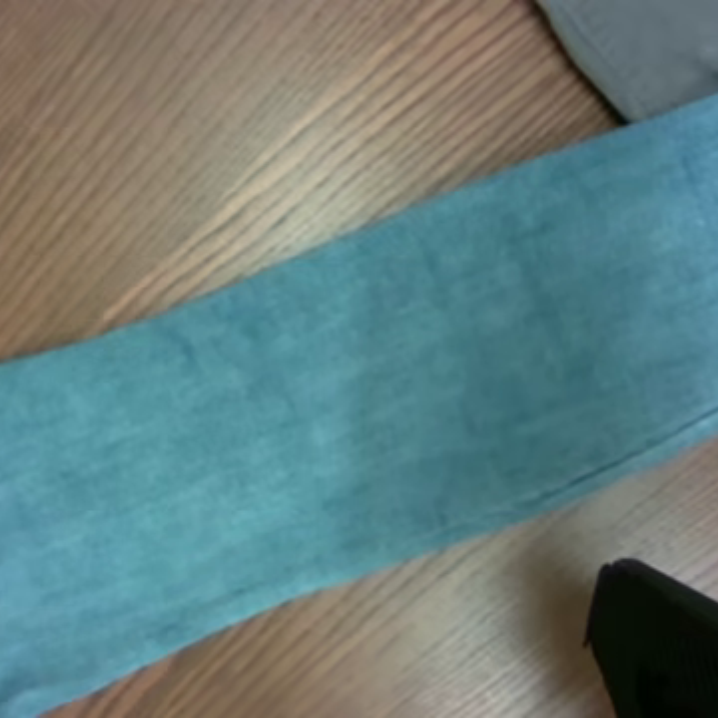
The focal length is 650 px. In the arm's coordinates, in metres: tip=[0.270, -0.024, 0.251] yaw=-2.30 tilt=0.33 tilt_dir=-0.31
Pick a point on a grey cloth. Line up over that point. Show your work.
Grey cloth: at (665, 50)
Where the gripper would land: (359, 360)
Gap right in the picture ≈ 0.137 m
Gap up in the picture ≈ 0.149 m
Picture right, in the arm's axes = (cos(yaw), sin(yaw)) = (cos(-2.30), sin(-2.30)) = (-0.666, -0.746)
Picture up, in the arm's axes = (-sin(yaw), cos(yaw)) = (0.746, -0.666)
Move = gap right * picture right + gap up * picture up = 0.137 * (-0.666, -0.746) + 0.149 * (0.746, -0.666) = (0.020, -0.201) m
Target = tip + move = (0.270, -0.024) + (0.020, -0.201) = (0.290, -0.225) m
Distance to move = sqrt(0.020^2 + (-0.201)^2) = 0.202 m
Lined up before the move (within 0.02 m)? 0.202 >= 0.02, so no
